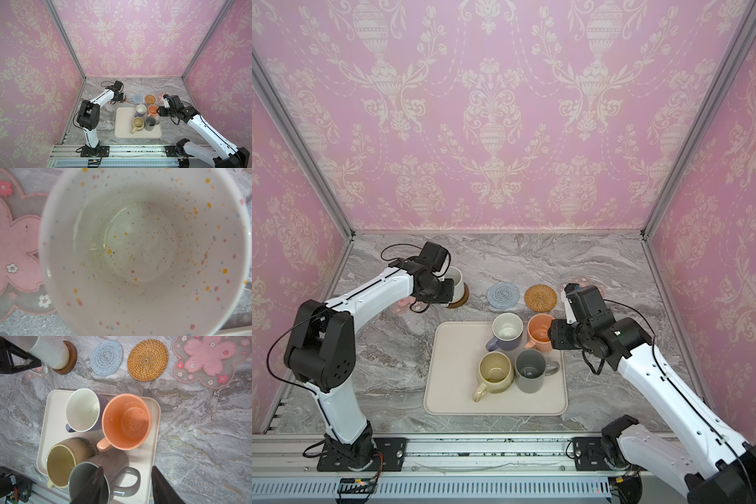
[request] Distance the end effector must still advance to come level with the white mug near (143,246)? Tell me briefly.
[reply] Estimated 2.8 inches.
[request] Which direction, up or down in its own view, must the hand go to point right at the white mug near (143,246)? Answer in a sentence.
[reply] It has to go up to point at the white mug near (143,246).
